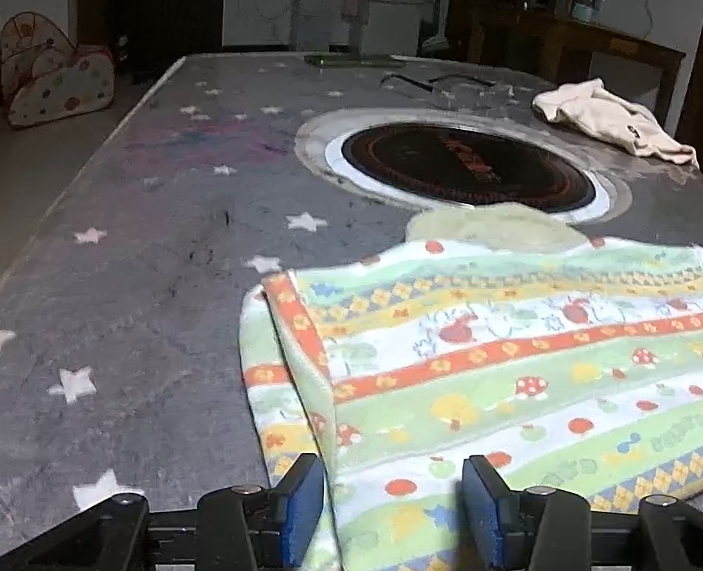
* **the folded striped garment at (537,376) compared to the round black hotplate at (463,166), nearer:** The folded striped garment
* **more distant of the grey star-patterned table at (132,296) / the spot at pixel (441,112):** The spot at pixel (441,112)
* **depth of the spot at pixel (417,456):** 17 cm
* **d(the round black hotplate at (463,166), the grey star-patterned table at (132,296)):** 32 cm
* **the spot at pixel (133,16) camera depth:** 407 cm
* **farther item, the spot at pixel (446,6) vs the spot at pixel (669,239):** The spot at pixel (446,6)
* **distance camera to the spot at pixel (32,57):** 313 cm
